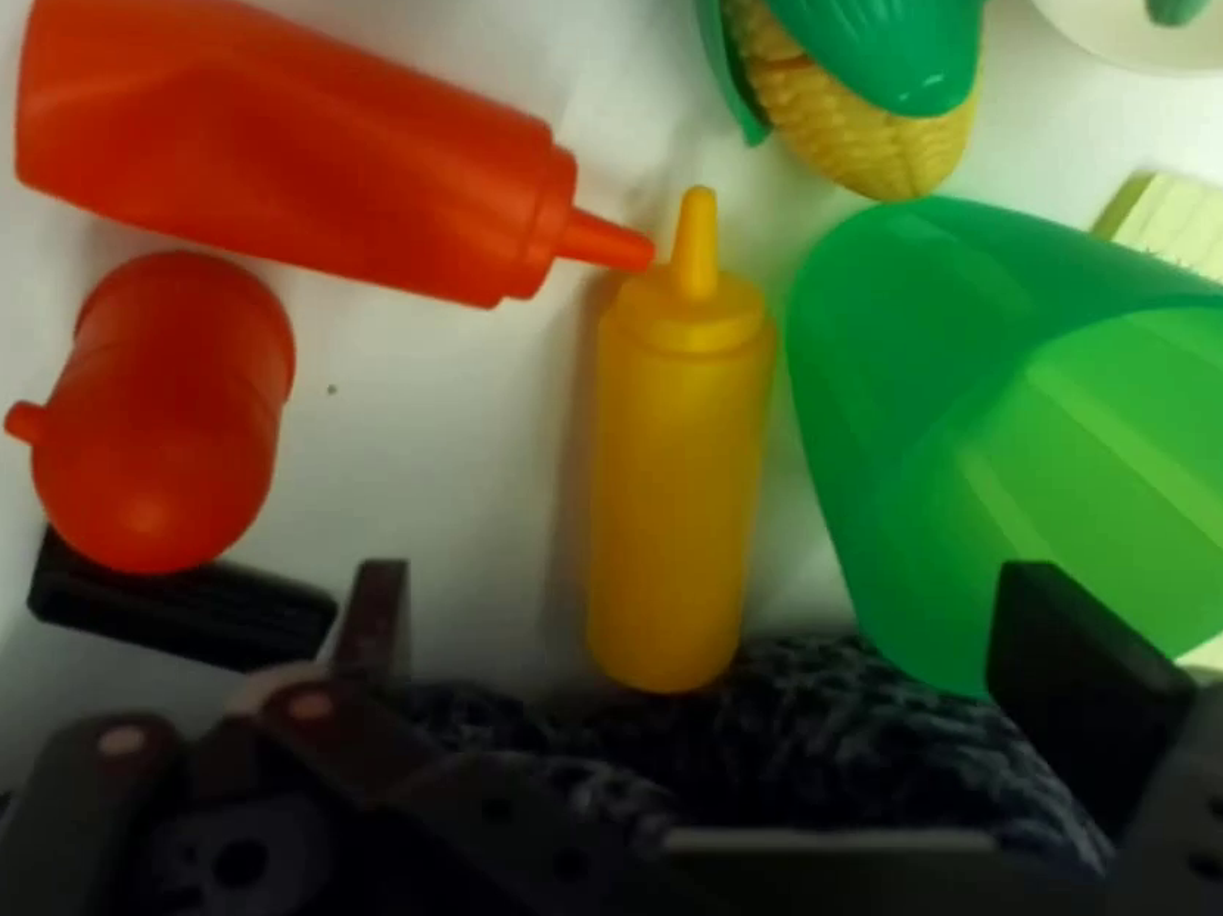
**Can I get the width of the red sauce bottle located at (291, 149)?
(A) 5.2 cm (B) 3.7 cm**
(B) 3.7 cm

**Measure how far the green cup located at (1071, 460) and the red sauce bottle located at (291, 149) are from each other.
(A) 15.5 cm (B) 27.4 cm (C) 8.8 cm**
(A) 15.5 cm

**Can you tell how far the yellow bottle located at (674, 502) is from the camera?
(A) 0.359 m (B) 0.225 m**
(B) 0.225 m

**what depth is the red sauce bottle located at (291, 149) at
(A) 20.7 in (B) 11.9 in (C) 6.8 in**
(C) 6.8 in

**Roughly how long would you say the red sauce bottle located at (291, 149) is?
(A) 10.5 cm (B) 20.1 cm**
(A) 10.5 cm

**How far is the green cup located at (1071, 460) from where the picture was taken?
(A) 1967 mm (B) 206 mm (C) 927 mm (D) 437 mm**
(B) 206 mm

